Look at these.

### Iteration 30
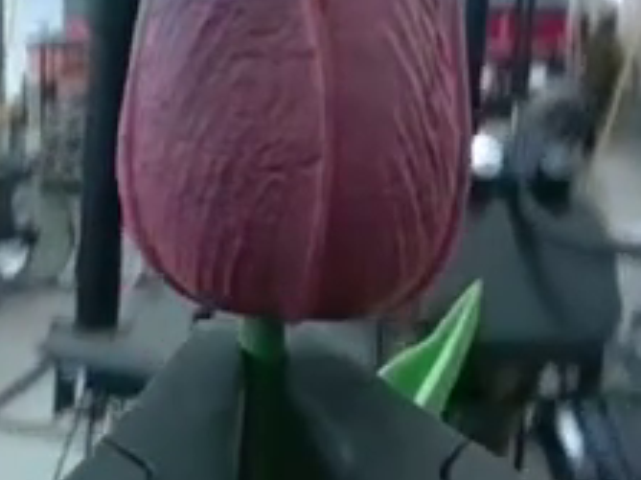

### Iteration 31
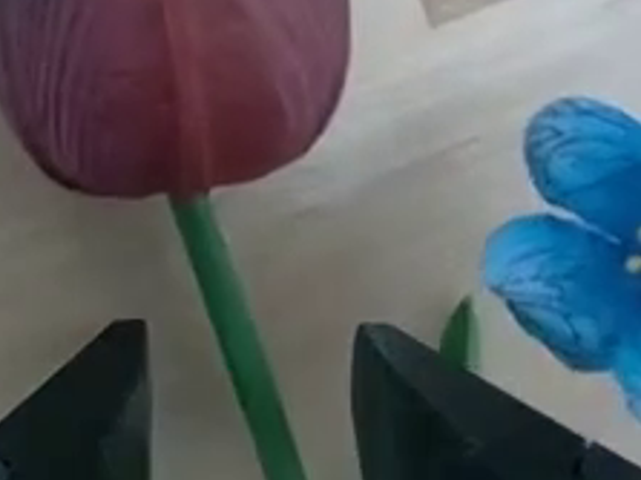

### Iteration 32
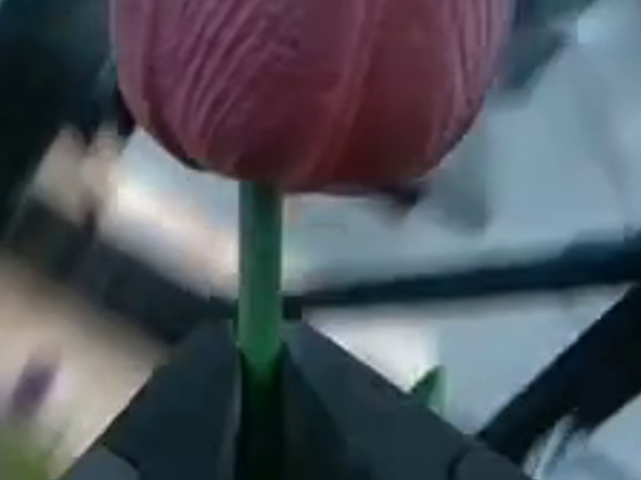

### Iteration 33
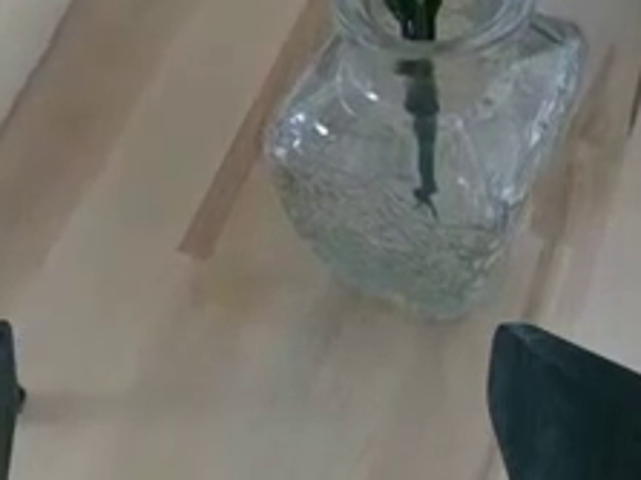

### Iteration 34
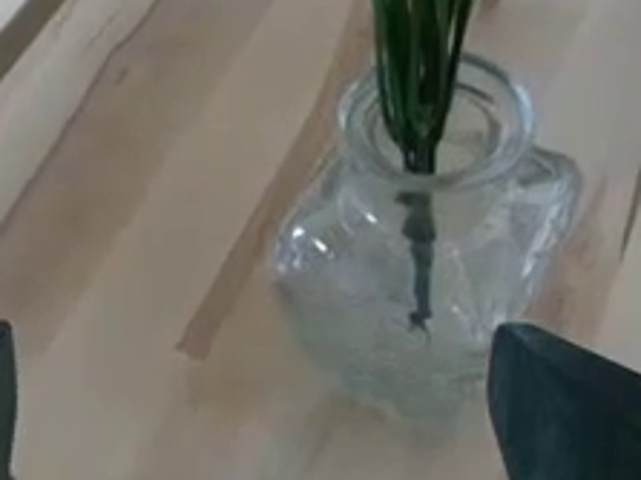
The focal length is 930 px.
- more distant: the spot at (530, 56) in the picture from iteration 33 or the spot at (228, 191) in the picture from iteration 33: the spot at (228, 191) in the picture from iteration 33
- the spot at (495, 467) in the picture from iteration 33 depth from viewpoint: 29 cm
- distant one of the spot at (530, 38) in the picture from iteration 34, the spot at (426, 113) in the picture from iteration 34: the spot at (530, 38) in the picture from iteration 34
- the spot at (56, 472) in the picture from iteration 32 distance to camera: 43 cm
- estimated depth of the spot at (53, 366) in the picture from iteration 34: 33 cm
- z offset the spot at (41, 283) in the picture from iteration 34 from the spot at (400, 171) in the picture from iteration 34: 13 cm
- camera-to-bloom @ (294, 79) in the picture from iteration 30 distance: 8 cm
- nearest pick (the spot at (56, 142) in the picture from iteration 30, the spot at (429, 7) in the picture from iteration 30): the spot at (429, 7) in the picture from iteration 30
